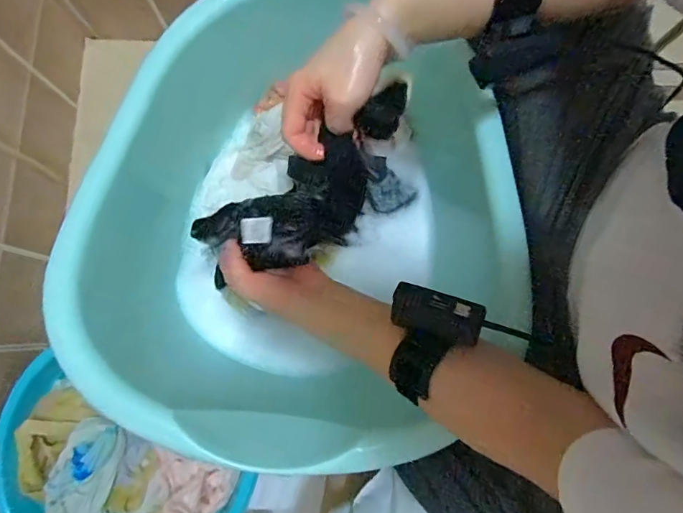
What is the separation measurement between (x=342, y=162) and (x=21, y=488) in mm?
615

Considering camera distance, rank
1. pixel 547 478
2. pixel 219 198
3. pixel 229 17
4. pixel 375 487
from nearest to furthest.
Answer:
pixel 547 478 < pixel 375 487 < pixel 229 17 < pixel 219 198

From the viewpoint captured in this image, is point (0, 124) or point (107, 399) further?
point (0, 124)

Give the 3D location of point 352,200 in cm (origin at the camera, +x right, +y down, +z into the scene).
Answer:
(1.2, -5.9, 47.4)

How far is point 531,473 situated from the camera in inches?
12.96

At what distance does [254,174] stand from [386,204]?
8.00 inches

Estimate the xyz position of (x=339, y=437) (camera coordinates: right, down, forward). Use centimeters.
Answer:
(-0.2, 16.3, 41.4)

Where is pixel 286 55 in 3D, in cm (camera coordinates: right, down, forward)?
(-7.4, -26.9, 58.9)

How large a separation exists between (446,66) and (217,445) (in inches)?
19.92

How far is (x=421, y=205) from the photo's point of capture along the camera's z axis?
0.682 m

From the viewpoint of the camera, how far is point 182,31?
50.4cm

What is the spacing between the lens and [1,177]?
0.677 m

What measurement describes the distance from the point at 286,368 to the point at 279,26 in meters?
0.449

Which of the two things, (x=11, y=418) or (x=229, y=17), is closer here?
(x=229, y=17)

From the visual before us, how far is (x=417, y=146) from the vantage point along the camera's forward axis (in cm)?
64.5

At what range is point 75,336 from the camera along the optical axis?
41.2 centimetres

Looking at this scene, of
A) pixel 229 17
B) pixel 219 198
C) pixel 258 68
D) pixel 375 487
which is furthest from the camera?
pixel 219 198

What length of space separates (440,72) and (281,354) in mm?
435

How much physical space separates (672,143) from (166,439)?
17.78 inches

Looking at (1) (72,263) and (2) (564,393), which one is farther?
(1) (72,263)

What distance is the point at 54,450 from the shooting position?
0.635 m

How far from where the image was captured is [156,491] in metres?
0.743

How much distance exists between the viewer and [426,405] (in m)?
0.372
